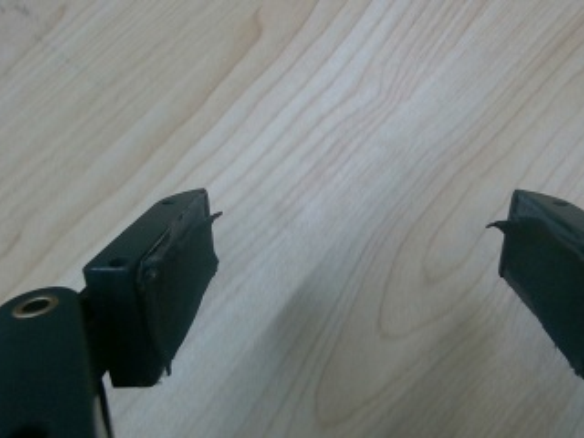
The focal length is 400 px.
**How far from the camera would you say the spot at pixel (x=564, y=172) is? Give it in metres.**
0.125m

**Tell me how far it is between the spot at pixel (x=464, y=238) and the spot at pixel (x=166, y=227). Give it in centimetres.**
9.2cm

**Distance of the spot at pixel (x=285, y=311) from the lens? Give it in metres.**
0.129m

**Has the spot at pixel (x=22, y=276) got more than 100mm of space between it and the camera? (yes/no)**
yes

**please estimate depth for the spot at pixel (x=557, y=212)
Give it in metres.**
0.079m

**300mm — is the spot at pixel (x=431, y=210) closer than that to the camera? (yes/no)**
yes

